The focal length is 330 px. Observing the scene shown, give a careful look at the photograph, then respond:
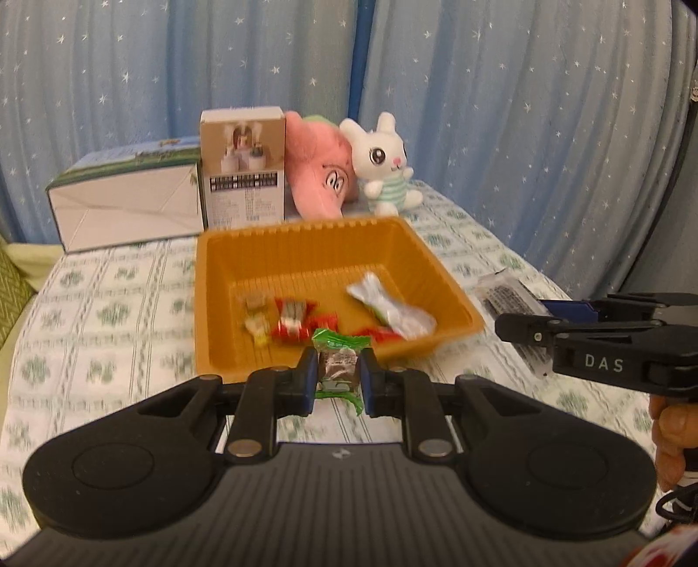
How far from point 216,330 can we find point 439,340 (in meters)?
0.206

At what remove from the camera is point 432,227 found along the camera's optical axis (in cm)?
57.9

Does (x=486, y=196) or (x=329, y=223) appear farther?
(x=486, y=196)

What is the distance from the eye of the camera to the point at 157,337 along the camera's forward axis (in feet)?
1.048

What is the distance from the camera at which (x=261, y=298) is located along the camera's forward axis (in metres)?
0.368

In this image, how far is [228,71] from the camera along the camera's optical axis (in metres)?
0.615

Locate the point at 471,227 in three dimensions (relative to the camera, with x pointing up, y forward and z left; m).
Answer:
(0.095, 0.593, -0.254)

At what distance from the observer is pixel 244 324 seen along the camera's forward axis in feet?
1.105

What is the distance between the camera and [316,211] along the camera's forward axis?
499 mm

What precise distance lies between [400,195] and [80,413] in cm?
57.3

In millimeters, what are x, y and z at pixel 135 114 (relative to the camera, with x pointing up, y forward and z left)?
(403, 621, 512)

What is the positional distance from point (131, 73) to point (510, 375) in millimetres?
953

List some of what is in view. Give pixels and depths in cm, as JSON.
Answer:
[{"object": "silver-and-green wrapper", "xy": [391, 310], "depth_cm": 36.1}, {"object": "white bunny plush", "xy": [384, 164], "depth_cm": 51.8}, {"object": "small pale candy", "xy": [256, 325], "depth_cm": 33.5}, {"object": "brown product box", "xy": [242, 170], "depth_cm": 47.4}, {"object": "pink plush", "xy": [321, 175], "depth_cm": 52.6}, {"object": "orange tray", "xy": [210, 301], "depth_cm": 29.8}]

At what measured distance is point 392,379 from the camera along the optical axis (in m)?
0.100

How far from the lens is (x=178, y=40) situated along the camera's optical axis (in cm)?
57.0

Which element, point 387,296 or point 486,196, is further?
point 486,196

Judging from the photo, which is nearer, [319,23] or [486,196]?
[319,23]

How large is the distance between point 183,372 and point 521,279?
49.4 cm
